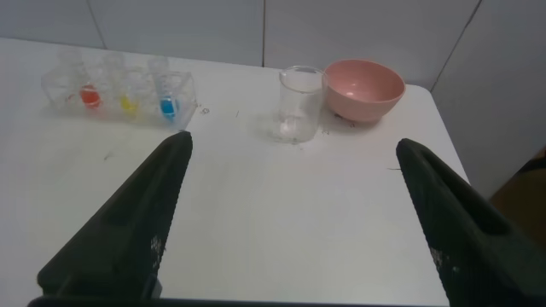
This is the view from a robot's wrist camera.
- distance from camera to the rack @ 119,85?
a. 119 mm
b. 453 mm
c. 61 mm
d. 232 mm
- b
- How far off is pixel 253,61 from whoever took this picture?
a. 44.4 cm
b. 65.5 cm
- b
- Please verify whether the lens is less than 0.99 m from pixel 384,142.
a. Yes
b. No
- a
